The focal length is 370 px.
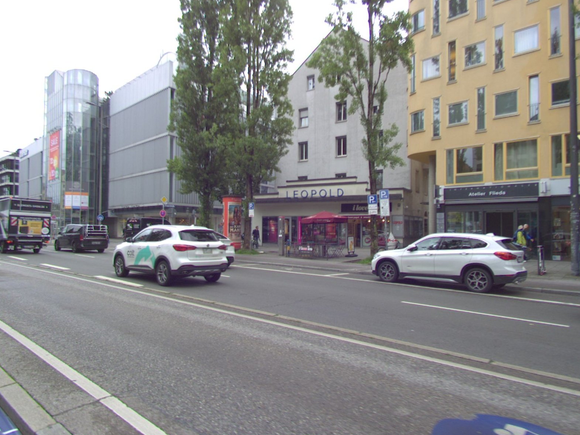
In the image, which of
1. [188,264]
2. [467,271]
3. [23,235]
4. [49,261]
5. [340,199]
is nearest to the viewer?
[188,264]

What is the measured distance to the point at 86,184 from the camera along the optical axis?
165 feet

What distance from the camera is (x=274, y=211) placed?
33599 millimetres

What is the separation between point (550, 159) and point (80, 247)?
26.8 m

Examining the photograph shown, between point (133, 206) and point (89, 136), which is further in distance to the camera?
point (89, 136)

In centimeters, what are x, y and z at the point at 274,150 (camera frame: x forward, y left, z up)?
(2294, 96, 404)

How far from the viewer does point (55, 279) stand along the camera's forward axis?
32.4ft

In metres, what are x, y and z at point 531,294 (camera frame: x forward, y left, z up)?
(9.89, -6.27, -1.95)

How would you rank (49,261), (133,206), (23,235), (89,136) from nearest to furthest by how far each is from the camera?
(49,261) < (23,235) < (133,206) < (89,136)

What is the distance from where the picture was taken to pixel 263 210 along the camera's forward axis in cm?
3414

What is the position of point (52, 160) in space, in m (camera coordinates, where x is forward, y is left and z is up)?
(53.23, 35.44, 8.24)

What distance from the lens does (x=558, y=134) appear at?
18593mm

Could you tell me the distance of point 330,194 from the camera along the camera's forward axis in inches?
1235

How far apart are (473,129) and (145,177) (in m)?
37.1

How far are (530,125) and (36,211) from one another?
89.4 ft

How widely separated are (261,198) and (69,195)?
3167 cm

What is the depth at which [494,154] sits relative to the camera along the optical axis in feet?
67.3

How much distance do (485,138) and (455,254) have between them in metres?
12.8

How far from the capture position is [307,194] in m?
31.0

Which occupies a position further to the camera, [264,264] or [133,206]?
[133,206]

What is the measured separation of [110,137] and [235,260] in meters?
51.1

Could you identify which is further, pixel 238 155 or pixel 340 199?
pixel 340 199

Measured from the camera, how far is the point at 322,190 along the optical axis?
30.4 m
